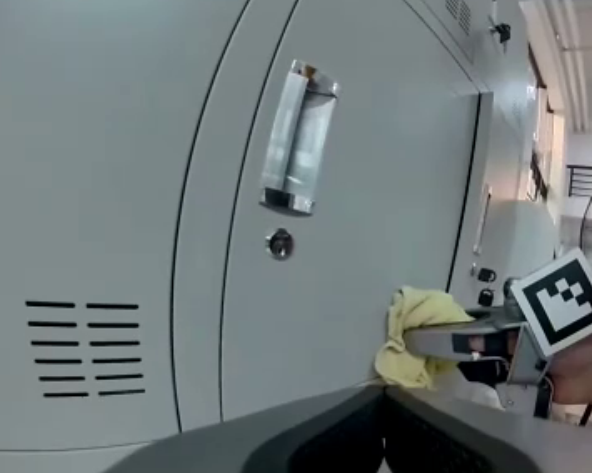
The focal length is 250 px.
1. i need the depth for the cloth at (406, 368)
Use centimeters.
21.6 cm
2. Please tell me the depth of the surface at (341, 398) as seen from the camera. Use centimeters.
8.6 cm
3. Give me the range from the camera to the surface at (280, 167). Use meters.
0.177 m
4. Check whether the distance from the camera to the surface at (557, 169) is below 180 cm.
no
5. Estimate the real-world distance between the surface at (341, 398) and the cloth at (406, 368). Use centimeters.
17.4 cm
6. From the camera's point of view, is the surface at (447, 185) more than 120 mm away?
yes
